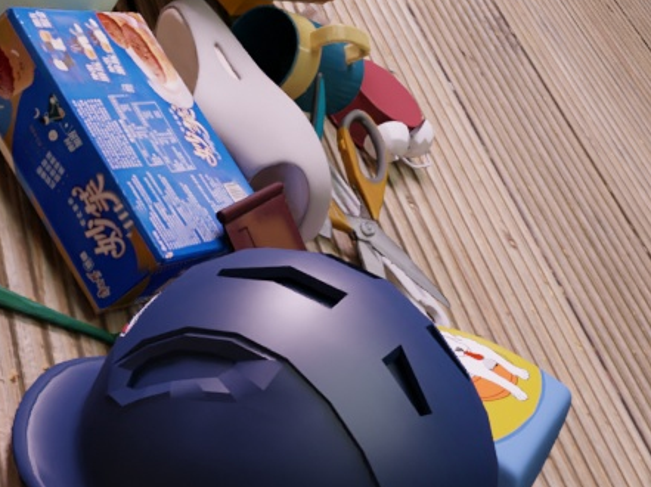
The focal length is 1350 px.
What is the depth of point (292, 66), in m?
1.144
